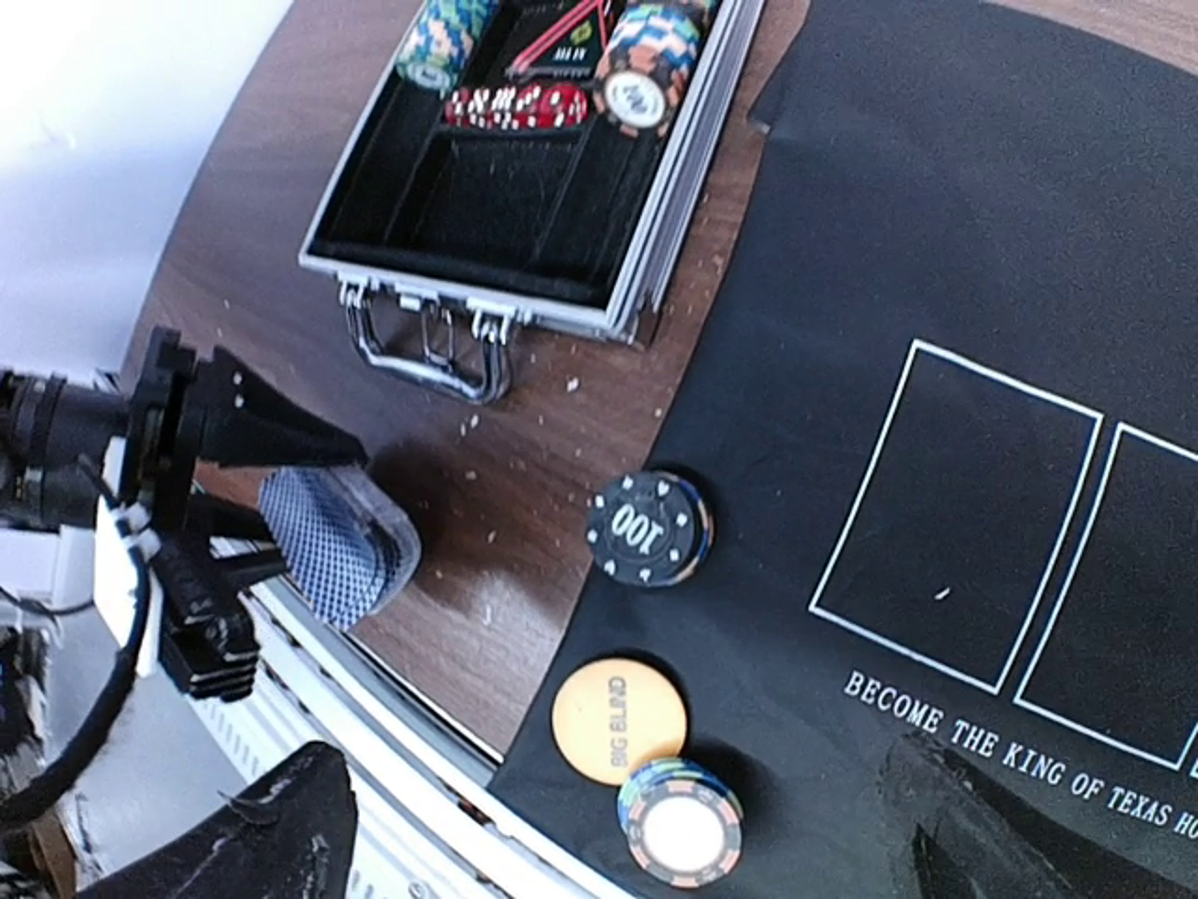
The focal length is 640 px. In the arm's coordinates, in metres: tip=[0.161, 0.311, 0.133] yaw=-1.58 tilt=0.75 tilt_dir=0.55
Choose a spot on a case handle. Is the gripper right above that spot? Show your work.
Case handle: pixel (438, 373)
Going straight down, the gripper lands at: (778, 673)
Gap right in the image: about -0.141 m
Gap up in the image: about 0.126 m
Image right, in the arm's axes = (cos(yaw), sin(yaw)) = (cos(-1.58), sin(-1.58)) = (-0.009, -1.000)
Image up, in the arm's axes = (-sin(yaw), cos(yaw)) = (1.000, -0.009)
Move = gap right * image right + gap up * image up = -0.141 * (-0.009, -1.000) + 0.126 * (1.000, -0.009) = (0.127, 0.140) m
Target = tip + move = (0.161, 0.311) + (0.127, 0.140) = (0.288, 0.451) m
Length of the move = sqrt(0.127^2 + 0.140^2) = 0.189 m
Lined up (within 0.02 m)? 0.189 >= 0.02, so no
